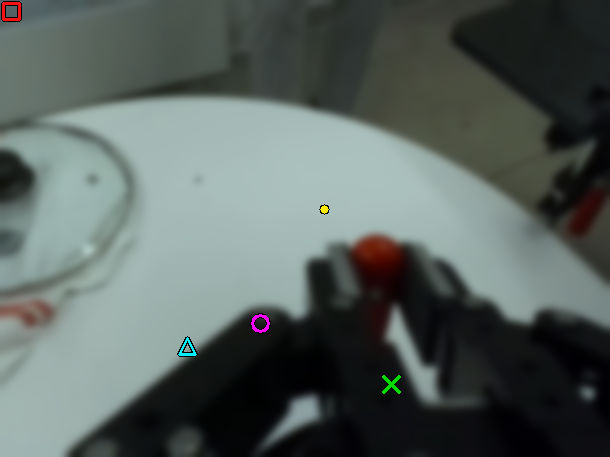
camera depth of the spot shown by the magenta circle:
117 mm
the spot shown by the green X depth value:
94 mm
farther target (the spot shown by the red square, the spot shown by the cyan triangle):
the spot shown by the red square
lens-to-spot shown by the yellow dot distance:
543 mm
